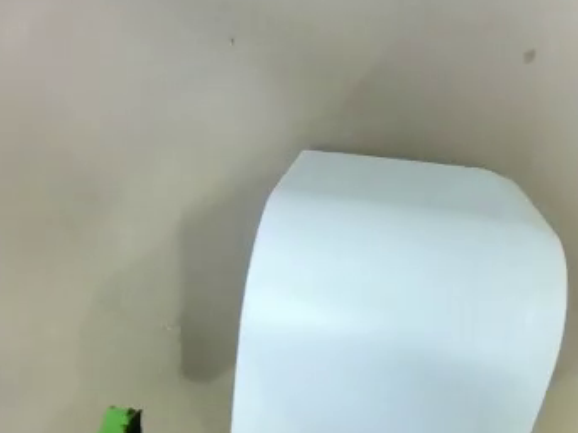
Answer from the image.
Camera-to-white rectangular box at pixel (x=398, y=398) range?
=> Close to 8.2 cm.
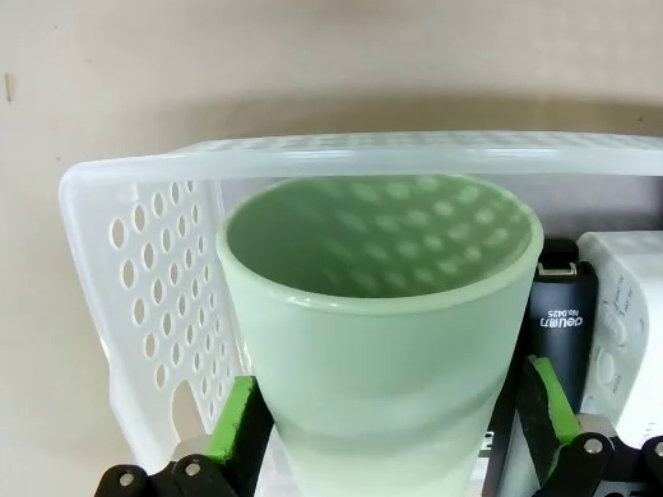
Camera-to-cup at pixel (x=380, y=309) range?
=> Close to 8.4 cm.
